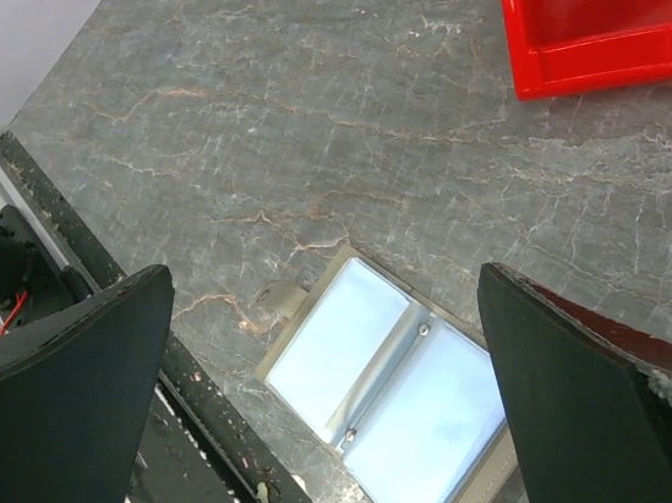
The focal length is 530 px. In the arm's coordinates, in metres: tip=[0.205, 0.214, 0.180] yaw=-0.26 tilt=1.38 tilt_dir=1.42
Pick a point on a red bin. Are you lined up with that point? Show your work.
Red bin: at (661, 31)
Where the gripper would land if it went straight down: (469, 365)
Gap right in the image ~ 0.122 m
Gap up in the image ~ 0.142 m
Image right, in the arm's axes = (cos(yaw), sin(yaw)) = (cos(-0.26), sin(-0.26)) = (0.966, -0.257)
Image up, in the arm's axes = (-sin(yaw), cos(yaw)) = (0.257, 0.966)
Move = gap right * image right + gap up * image up = 0.122 * (0.966, -0.257) + 0.142 * (0.257, 0.966) = (0.154, 0.106) m
New position = tip + move = (0.205, 0.214) + (0.154, 0.106) = (0.359, 0.320) m
Distance to move = sqrt(0.154**2 + 0.106**2) = 0.187 m
Lined up (within 0.02 m)? 0.187 >= 0.02, so no
